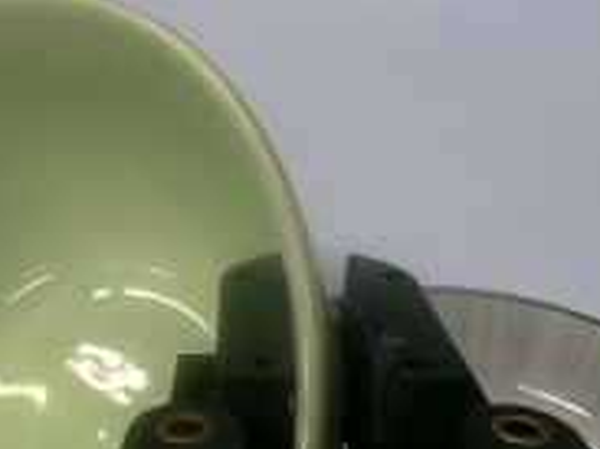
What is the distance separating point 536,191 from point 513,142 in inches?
0.89

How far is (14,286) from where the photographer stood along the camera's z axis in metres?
0.175

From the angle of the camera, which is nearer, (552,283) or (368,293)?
(368,293)

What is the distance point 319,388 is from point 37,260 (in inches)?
4.62

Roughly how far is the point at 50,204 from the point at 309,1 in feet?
0.621

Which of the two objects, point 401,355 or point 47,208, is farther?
point 47,208

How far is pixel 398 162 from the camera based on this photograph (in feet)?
0.845

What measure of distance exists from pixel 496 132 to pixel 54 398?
0.572ft

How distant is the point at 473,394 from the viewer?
75 millimetres

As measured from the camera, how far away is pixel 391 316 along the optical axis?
0.087 metres

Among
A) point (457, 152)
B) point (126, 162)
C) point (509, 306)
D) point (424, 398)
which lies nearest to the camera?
point (424, 398)

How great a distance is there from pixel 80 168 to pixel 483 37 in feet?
0.610

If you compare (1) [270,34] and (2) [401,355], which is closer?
(2) [401,355]

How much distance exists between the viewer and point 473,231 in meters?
0.236

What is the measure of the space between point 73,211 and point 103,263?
0.015m

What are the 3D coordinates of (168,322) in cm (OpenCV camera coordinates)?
(-3.2, 2.4, 16.9)

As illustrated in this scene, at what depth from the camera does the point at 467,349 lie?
184 millimetres

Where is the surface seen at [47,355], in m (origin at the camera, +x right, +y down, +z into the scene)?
(-0.063, 0.033, 0.172)

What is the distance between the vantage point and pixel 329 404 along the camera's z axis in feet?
0.266

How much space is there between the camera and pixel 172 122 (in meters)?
0.136

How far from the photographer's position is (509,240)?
232 mm

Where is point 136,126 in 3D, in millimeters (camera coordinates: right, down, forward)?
(-34, -20, 147)

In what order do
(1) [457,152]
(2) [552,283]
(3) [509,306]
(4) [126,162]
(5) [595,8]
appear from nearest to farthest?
(4) [126,162], (3) [509,306], (2) [552,283], (1) [457,152], (5) [595,8]
